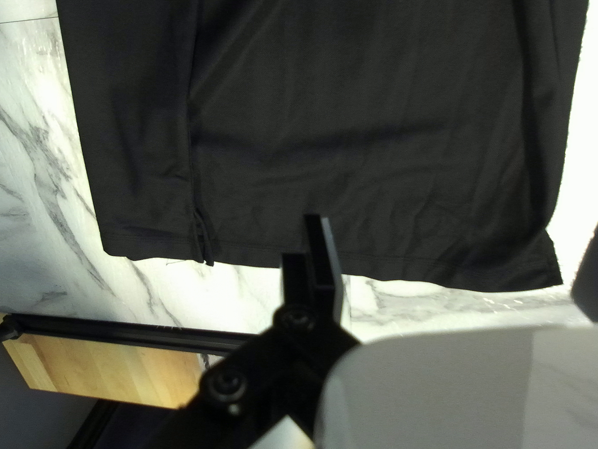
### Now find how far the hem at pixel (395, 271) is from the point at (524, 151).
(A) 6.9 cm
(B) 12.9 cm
B

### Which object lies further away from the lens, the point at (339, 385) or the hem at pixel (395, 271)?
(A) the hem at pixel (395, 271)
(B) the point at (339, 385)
A

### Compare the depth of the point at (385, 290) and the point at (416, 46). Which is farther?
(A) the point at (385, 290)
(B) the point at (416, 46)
A

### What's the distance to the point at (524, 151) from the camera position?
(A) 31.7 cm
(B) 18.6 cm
A

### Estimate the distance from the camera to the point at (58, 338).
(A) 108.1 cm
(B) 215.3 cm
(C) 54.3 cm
C

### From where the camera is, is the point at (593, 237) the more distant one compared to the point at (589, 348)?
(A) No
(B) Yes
B

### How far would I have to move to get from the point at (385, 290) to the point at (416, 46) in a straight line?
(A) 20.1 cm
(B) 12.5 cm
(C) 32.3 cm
A

